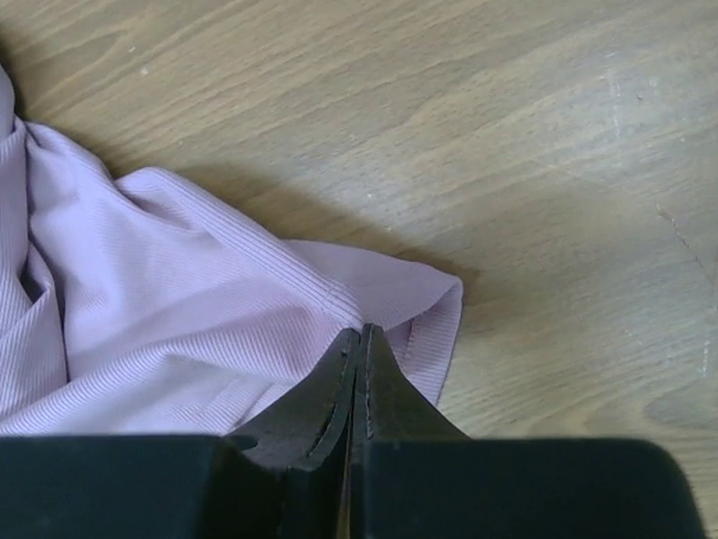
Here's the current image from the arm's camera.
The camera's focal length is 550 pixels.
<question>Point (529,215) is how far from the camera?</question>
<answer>From the lens, point (529,215) is about 7.6 inches away.</answer>
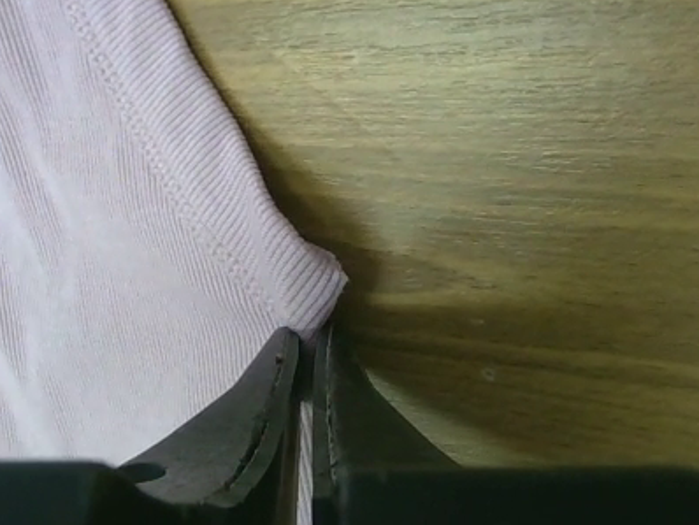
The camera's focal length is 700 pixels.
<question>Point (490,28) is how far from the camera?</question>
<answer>From the lens, point (490,28) is about 4.6 inches away.</answer>
